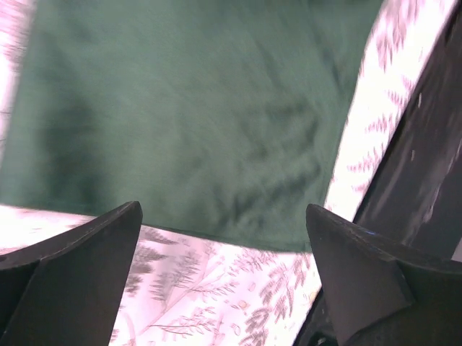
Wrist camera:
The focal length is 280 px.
> Lateral offset direction of the cloth seen at (201, 111) relative to the TCP: left or right?
left
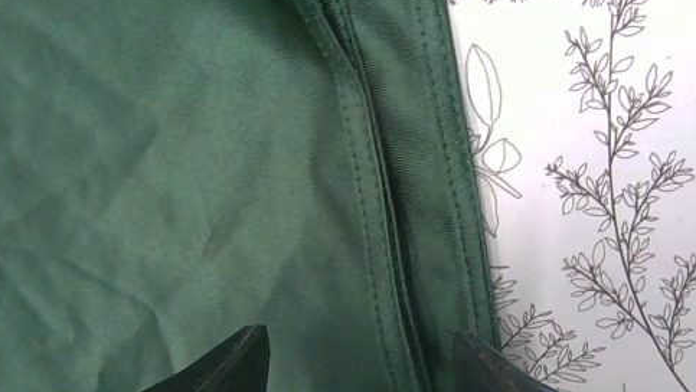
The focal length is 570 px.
> Lateral offset direction of the cloth seen at (190, 131) relative to the TCP: left or right?
left
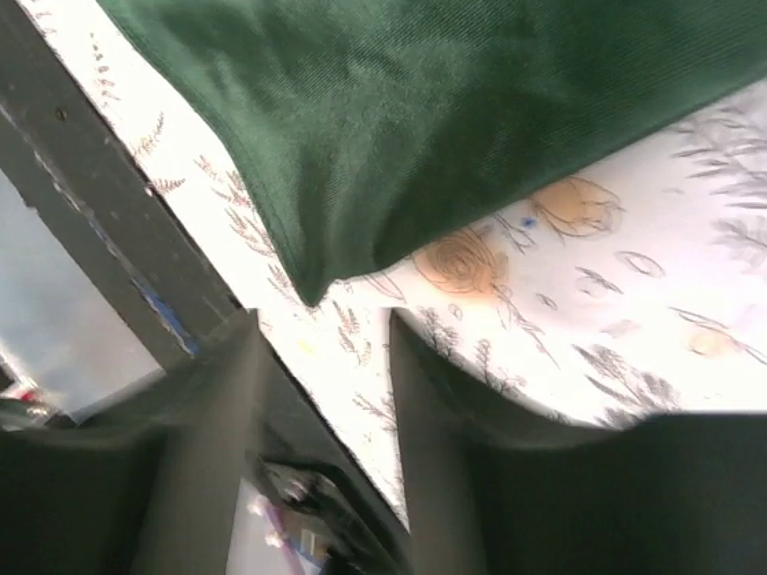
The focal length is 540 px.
> Lateral offset direction of the cloth seen at (399, 73) relative to the TCP: left or right?
right
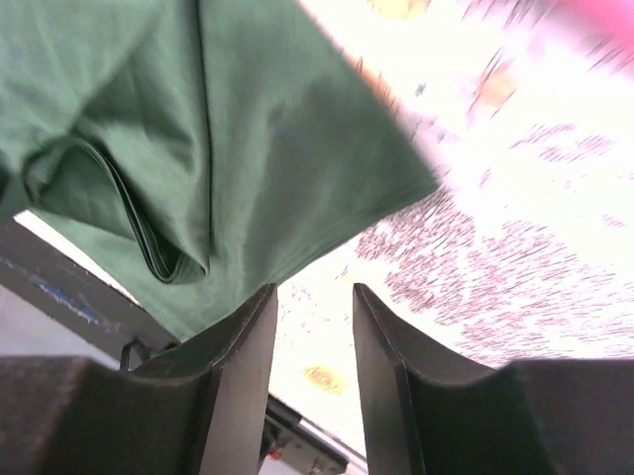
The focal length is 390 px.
> Lateral offset direction of the cloth seen at (201, 142) relative to the TCP: left or right?
left
